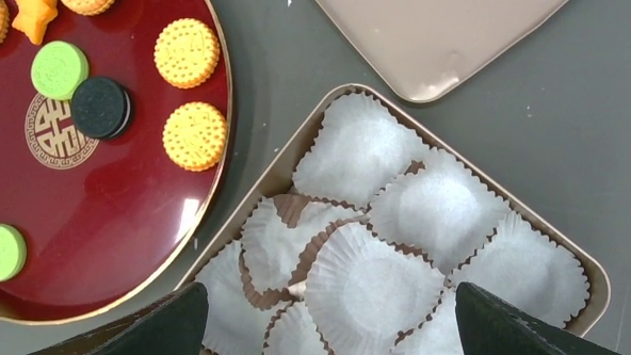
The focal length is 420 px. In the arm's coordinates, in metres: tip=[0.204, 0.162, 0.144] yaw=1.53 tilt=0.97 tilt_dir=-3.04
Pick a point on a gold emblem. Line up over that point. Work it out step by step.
Gold emblem: at (58, 145)
Spot straight below the gripper: (367, 282)
Offset right in the image ~ -0.242 m
Offset up in the image ~ 0.101 m
Image right, in the arm's axes = (cos(yaw), sin(yaw)) = (cos(1.53), sin(1.53)) = (0.041, 0.999)
Image up, in the arm's axes = (-sin(yaw), cos(yaw)) = (-0.999, 0.041)
Move = offset right * image right + offset up * image up = -0.242 * (0.041, 0.999) + 0.101 * (-0.999, 0.041) = (-0.111, -0.238) m
Target = tip + move = (0.204, 0.162) + (-0.111, -0.238) = (0.093, -0.076) m
Length of the move = sqrt((-0.111)**2 + (-0.238)**2) = 0.263 m
Lined up already (within 0.02 m)? 0.263 >= 0.02, so no
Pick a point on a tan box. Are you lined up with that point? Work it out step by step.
Tan box: at (275, 180)
Spot straight below the gripper: (367, 282)
Offset right in the image ~ -0.056 m
Offset up in the image ~ 0.062 m
Image right, in the arm's axes = (cos(yaw), sin(yaw)) = (cos(1.53), sin(1.53)) = (0.041, 0.999)
Image up, in the arm's axes = (-sin(yaw), cos(yaw)) = (-0.999, 0.041)
Move = offset right * image right + offset up * image up = -0.056 * (0.041, 0.999) + 0.062 * (-0.999, 0.041) = (-0.064, -0.053) m
Target = tip + move = (0.204, 0.162) + (-0.064, -0.053) = (0.140, 0.109) m
Length of the move = sqrt((-0.064)**2 + (-0.053)**2) = 0.083 m
Lined up (within 0.02 m)? 0.083 >= 0.02, so no
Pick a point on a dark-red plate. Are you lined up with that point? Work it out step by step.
Dark-red plate: at (104, 212)
Spot straight below the gripper: (367, 282)
Offset right in the image ~ -0.200 m
Offset up in the image ~ 0.048 m
Image right, in the arm's axes = (cos(yaw), sin(yaw)) = (cos(1.53), sin(1.53)) = (0.041, 0.999)
Image up, in the arm's axes = (-sin(yaw), cos(yaw)) = (-0.999, 0.041)
Move = offset right * image right + offset up * image up = -0.200 * (0.041, 0.999) + 0.048 * (-0.999, 0.041) = (-0.056, -0.198) m
Target = tip + move = (0.204, 0.162) + (-0.056, -0.198) = (0.148, -0.036) m
Length of the move = sqrt((-0.056)**2 + (-0.198)**2) = 0.206 m
Lined up (within 0.02 m)? 0.206 >= 0.02, so no
